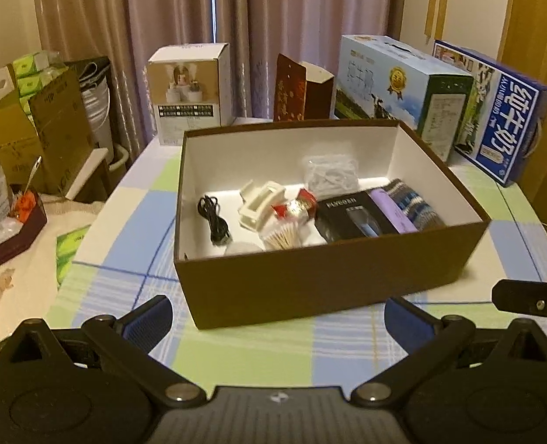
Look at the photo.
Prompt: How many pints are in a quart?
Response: Two pints

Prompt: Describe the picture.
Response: An open box holding assorted small items sits on a table, with more boxes behind it and dark gripper parts along the bottom edge.

Prompt: quick q: the spot at (x=241, y=132) under 61 centimeters from the cam? Answer in JSON.
Response: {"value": true}

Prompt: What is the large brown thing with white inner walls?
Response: An open box

Prompt: Can you tell how far the brown box at (x=330, y=278) is from the camera, in cm? Answer in JSON.
Response: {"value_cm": 31.8}

